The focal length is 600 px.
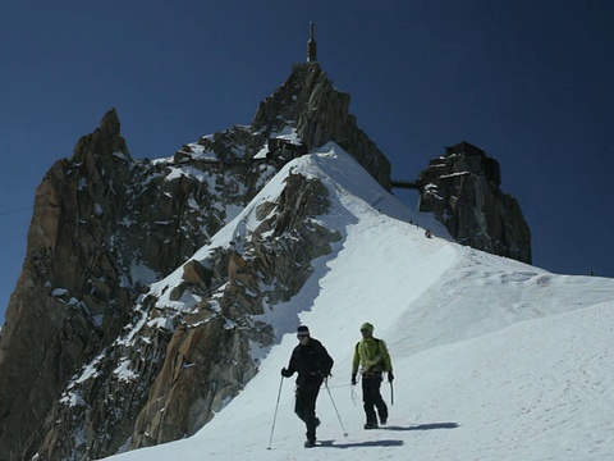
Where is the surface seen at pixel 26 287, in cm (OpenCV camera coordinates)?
(-2934, 595, 6292)

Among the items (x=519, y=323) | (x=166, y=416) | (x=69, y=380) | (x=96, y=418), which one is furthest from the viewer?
(x=69, y=380)

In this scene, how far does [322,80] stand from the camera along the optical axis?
79849 millimetres

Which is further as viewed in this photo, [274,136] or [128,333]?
[274,136]

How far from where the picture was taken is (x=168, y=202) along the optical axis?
73178 millimetres

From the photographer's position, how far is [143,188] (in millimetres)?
74548

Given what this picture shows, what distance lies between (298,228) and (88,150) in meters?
38.6

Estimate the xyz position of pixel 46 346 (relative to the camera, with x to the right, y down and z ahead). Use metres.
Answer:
(-26.19, 11.65, 60.56)

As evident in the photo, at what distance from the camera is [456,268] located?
25.0 meters

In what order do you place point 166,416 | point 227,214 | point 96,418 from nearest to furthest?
point 166,416 → point 96,418 → point 227,214

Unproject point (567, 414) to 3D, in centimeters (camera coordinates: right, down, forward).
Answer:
(363, 256, 827)

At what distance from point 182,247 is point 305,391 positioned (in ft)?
205

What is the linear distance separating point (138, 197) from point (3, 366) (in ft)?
78.7

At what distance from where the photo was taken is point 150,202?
72965mm

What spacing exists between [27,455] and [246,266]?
95.2 ft

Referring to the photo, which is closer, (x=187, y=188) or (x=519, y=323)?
(x=519, y=323)

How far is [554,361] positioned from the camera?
11295 millimetres

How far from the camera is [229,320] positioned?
37.9 meters

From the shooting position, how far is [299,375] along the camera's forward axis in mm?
9722

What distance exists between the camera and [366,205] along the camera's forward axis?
46520 millimetres

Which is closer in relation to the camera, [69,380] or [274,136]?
[69,380]

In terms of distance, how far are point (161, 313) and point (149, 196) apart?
3148 centimetres

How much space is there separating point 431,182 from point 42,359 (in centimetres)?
4761
